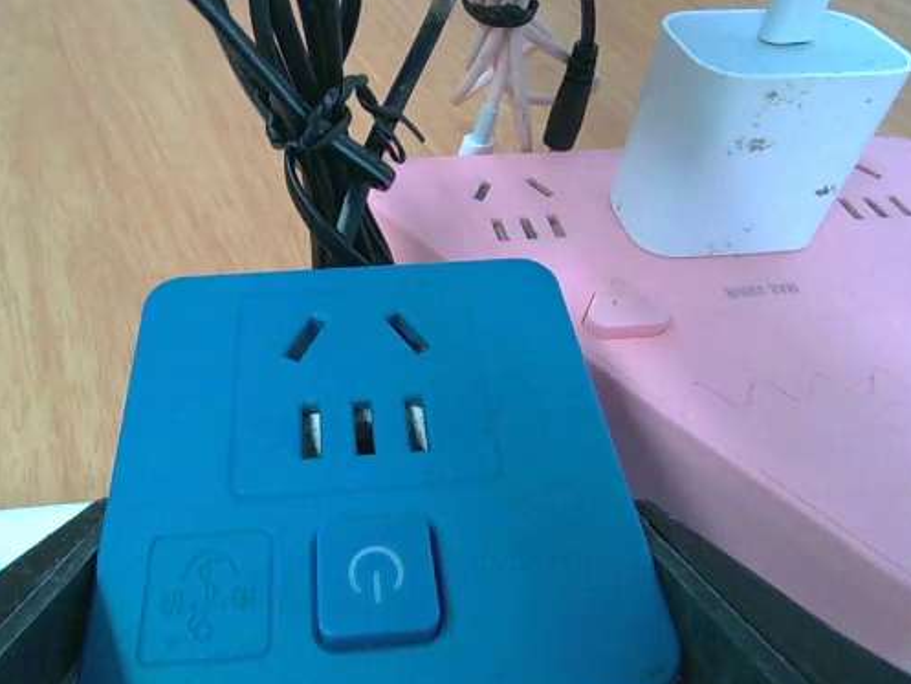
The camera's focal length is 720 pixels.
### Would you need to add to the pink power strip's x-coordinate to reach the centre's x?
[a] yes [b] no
b

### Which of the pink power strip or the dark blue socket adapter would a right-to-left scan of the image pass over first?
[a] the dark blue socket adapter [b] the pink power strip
b

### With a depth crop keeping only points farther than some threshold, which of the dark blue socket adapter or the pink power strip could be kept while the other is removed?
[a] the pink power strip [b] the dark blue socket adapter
a

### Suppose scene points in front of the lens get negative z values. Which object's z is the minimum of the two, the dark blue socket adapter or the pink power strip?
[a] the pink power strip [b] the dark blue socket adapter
a

